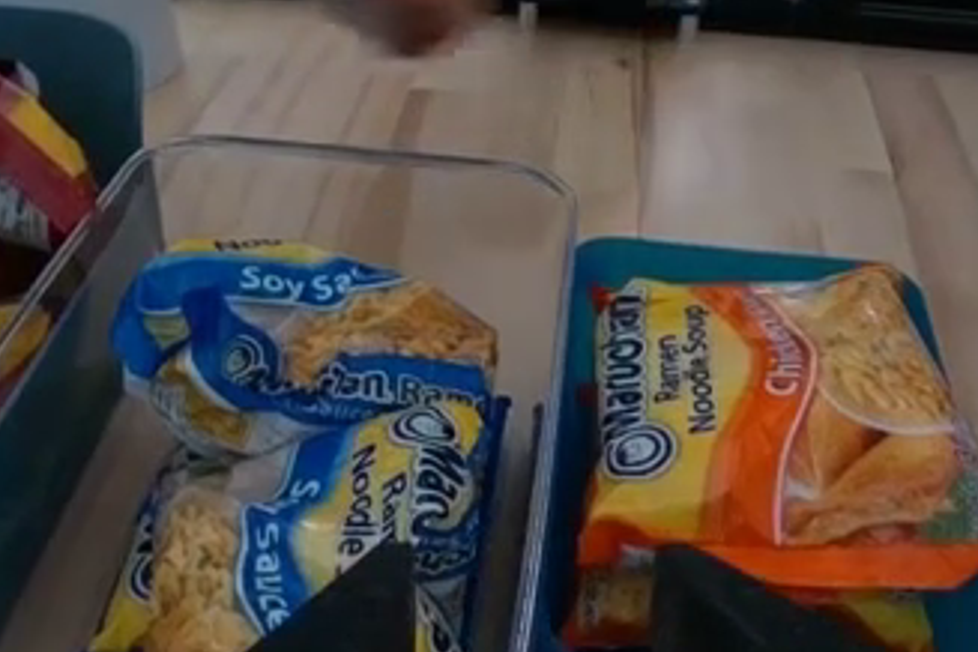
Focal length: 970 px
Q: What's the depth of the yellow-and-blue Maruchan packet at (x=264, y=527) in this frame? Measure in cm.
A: roughly 24.6 centimetres
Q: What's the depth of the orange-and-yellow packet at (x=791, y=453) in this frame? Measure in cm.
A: roughly 27.8 centimetres
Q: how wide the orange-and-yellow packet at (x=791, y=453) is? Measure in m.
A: roughly 0.104 metres
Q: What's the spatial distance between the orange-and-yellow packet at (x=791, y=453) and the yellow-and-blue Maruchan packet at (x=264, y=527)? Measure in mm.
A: roughly 149 millimetres
